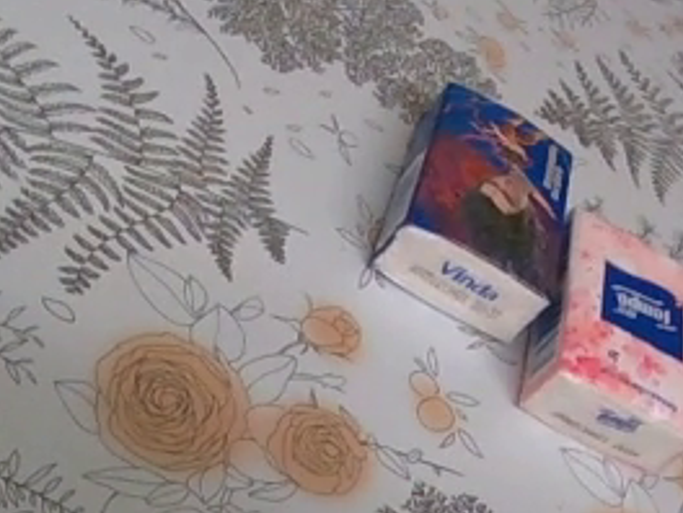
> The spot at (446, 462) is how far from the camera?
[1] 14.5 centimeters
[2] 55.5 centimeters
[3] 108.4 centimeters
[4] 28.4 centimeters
4
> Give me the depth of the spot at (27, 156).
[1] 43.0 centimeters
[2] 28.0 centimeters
2
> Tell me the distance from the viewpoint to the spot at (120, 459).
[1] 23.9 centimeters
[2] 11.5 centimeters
1
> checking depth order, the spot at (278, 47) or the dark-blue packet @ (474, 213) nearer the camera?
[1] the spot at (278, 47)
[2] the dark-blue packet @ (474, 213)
2
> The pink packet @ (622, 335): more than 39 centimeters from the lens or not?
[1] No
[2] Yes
1
